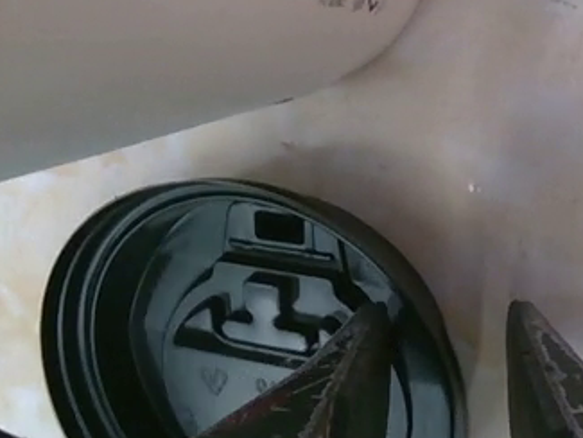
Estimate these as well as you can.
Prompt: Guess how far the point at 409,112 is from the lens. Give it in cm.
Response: Estimated at 15.0 cm.

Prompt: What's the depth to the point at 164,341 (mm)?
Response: Roughly 178 mm from the viewpoint.

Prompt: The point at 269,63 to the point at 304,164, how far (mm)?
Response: 58 mm

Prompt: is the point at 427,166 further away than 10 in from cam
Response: No

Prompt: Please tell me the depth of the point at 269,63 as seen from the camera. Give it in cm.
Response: It's 10.6 cm away.

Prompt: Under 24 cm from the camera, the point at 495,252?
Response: Yes

